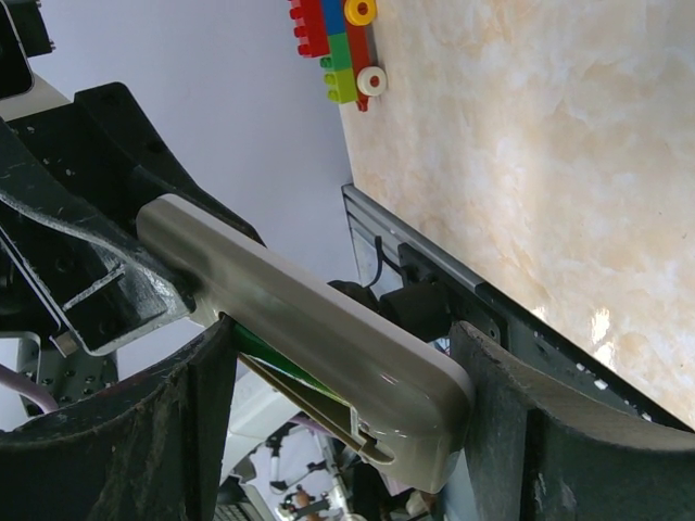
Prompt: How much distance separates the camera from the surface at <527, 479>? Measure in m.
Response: I'd say 0.081 meters.

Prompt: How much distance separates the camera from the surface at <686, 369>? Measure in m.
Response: I'd say 0.236 meters.

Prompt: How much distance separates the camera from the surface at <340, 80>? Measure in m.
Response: I'd say 0.459 meters.

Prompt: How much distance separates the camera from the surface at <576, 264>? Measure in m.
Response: I'd say 0.291 meters.

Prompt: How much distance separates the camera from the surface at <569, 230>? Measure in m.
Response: I'd say 0.287 meters.

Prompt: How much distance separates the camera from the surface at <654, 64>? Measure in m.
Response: I'd say 0.200 meters.

